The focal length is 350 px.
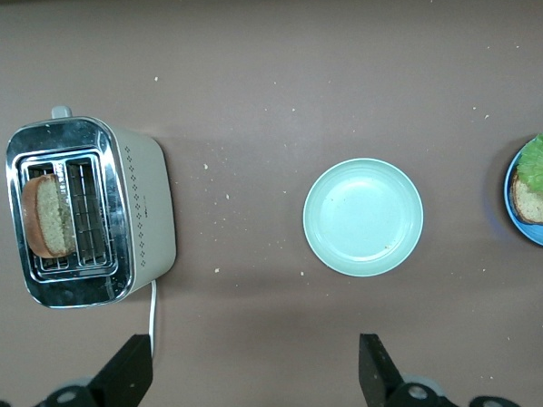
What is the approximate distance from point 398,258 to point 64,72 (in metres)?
0.671

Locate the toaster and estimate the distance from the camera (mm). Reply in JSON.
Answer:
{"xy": [147, 205], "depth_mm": 516}

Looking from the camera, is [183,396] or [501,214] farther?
[183,396]

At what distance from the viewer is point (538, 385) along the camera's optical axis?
0.591 m

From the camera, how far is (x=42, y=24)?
63.3 cm

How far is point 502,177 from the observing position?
584 millimetres

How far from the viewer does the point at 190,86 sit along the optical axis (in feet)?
2.024

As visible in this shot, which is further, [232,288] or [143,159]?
[232,288]

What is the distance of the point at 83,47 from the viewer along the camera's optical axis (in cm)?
62.9

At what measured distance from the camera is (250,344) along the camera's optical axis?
0.629 m

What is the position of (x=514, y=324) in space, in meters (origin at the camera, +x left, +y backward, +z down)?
(-0.419, -0.590, 0.210)

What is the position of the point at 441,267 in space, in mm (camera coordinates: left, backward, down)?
(-294, -597, 111)

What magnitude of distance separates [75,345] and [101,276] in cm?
30.2

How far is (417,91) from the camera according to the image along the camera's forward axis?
1.928 ft

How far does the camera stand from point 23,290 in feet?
2.162

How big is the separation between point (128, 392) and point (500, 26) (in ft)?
2.354

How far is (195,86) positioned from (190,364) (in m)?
0.500

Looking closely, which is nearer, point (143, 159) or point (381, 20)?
point (143, 159)
